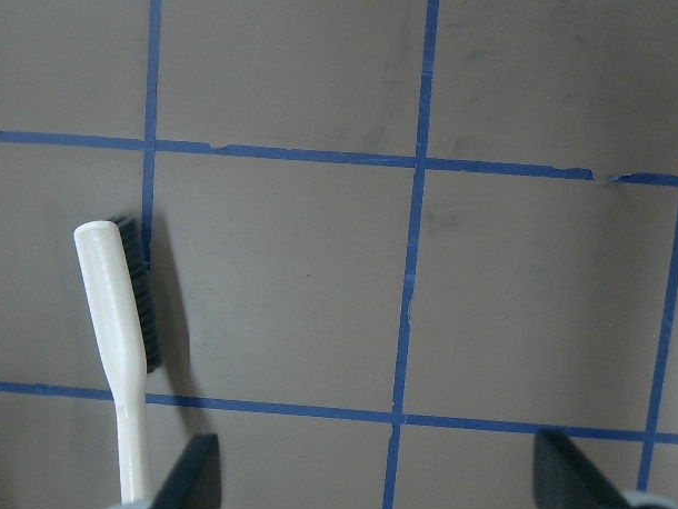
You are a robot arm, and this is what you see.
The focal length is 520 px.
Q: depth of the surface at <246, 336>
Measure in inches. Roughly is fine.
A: I'd say 19 in.
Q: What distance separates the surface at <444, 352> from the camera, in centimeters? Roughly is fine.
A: Approximately 48 cm.
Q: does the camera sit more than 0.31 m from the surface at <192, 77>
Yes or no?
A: yes
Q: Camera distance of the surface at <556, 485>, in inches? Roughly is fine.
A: The camera is 5 in from the surface at <556, 485>.
